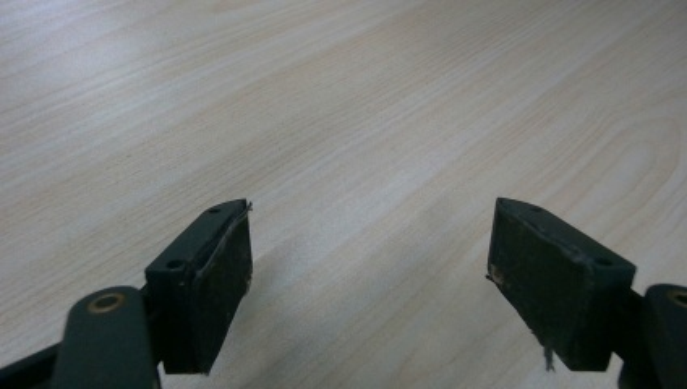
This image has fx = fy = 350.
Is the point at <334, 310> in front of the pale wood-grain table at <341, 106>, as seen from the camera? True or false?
true
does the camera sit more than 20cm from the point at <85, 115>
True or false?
false
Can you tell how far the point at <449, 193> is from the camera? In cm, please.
about 13.7cm
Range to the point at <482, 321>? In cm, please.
about 11.5cm
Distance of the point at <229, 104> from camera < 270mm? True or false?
true
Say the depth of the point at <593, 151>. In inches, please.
about 6.0in
